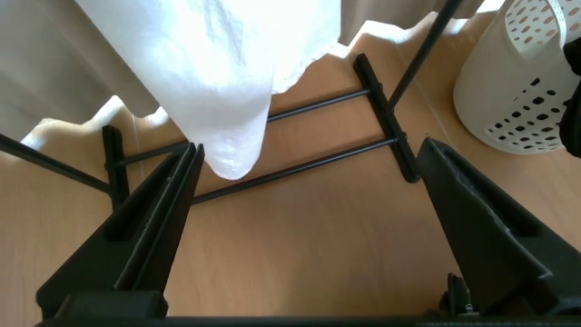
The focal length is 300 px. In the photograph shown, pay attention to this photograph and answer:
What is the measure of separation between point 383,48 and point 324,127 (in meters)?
0.342

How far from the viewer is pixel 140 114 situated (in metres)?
0.823

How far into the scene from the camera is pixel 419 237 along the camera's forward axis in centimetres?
73.6

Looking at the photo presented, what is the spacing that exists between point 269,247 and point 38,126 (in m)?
0.758

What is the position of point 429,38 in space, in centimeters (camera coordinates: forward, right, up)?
(55.0, 26.3, 23.4)

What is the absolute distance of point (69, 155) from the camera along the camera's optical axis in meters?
0.831

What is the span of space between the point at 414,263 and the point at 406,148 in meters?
0.291

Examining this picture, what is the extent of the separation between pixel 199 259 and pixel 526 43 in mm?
820

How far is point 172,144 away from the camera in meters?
0.825

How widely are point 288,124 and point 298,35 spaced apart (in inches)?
16.63

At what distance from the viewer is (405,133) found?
79.7cm

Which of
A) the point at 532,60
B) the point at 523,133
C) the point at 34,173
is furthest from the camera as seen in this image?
the point at 34,173

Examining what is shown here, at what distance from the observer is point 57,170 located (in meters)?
0.556

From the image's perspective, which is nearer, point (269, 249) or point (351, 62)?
point (269, 249)

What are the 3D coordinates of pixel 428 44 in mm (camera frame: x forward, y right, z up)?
(561, 265, 229)

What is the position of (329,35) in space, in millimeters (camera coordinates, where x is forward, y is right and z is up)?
(513, 70, 223)

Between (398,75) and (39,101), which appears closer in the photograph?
(39,101)

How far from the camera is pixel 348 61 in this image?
3.020ft

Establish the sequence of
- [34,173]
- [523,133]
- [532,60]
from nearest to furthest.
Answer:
[532,60] → [523,133] → [34,173]

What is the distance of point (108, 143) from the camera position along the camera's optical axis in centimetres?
81.2

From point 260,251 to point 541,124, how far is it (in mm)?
682

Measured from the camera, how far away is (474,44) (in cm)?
92.7
